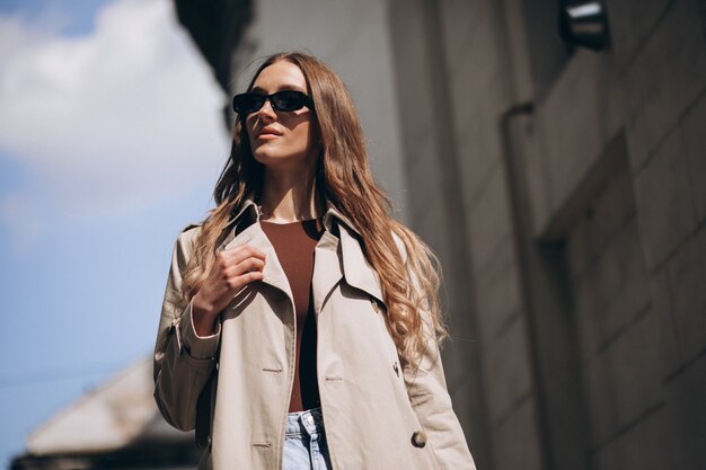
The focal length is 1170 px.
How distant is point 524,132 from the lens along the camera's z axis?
905cm

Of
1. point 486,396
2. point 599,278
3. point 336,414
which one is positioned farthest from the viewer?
point 486,396

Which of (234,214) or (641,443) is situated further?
(641,443)

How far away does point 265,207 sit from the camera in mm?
3902

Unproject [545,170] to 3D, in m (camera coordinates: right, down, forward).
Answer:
(1.42, -0.47, 8.62)

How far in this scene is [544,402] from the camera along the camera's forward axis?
844 centimetres

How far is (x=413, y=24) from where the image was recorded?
12172 millimetres

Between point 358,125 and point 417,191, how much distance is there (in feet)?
26.9

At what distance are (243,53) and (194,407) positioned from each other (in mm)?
17209

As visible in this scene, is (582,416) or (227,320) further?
(582,416)

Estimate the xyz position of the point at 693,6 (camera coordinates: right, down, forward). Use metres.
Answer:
(1.56, -1.05, 5.38)

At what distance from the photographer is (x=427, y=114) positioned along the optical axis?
456 inches

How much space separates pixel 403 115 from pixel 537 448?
17.0ft

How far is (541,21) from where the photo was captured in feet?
29.3

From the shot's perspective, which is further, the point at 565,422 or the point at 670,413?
the point at 565,422

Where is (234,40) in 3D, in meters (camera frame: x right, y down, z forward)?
(-2.09, -3.43, 20.59)

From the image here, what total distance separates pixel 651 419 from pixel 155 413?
27490mm

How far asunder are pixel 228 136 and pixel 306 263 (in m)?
19.8

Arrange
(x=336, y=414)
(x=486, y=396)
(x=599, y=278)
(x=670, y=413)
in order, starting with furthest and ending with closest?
1. (x=486, y=396)
2. (x=599, y=278)
3. (x=670, y=413)
4. (x=336, y=414)

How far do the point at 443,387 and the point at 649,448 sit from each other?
10.9 feet

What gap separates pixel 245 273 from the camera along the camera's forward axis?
3.41 metres

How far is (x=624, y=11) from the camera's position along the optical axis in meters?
6.46

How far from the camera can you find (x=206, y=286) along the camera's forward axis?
3416mm
